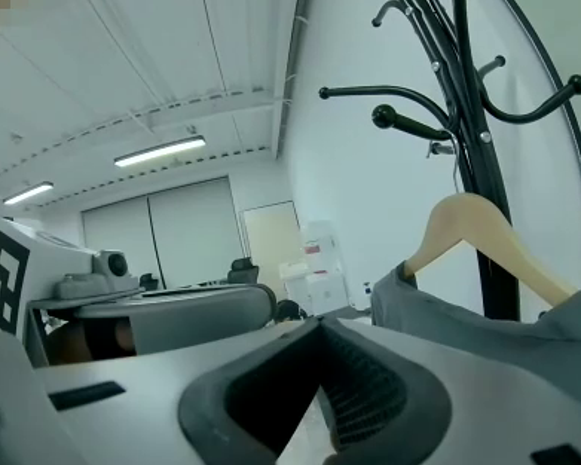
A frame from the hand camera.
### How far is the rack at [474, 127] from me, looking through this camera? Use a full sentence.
The distance from the camera to the rack at [474, 127] is 0.17 metres.

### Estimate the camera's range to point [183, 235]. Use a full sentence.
Point [183, 235] is at a depth of 3.82 metres.

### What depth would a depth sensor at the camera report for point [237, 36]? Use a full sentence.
The distance from the camera to point [237, 36] is 1.45 metres.

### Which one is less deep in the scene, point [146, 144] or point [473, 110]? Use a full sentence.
In the depth comparison of point [146, 144] and point [473, 110], the closer one is point [473, 110].

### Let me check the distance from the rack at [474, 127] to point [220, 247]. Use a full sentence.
The actual distance between the rack at [474, 127] and point [220, 247] is close to 3.95 metres.

